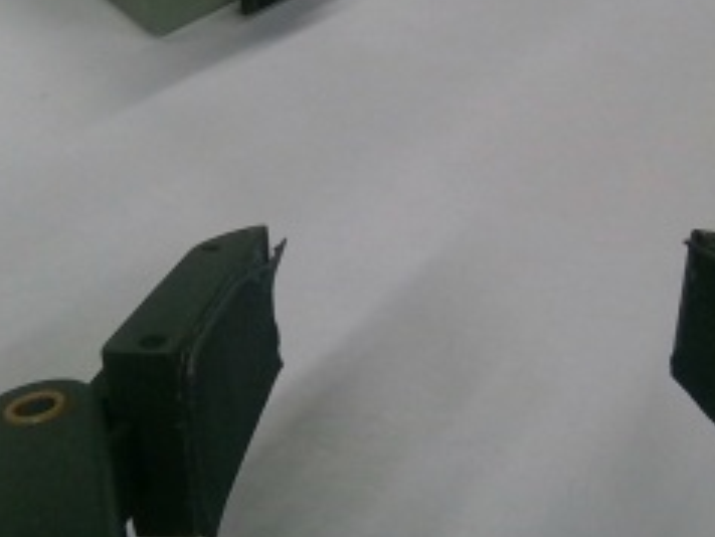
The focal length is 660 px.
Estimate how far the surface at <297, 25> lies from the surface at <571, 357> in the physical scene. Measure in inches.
about 4.8 inches
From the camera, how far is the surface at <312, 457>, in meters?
about 0.129 meters
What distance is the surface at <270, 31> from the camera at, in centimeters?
about 18.9 centimeters
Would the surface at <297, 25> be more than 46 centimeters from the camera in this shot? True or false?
false
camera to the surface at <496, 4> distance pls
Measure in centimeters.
about 21.7 centimeters
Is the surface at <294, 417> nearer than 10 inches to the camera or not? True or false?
true
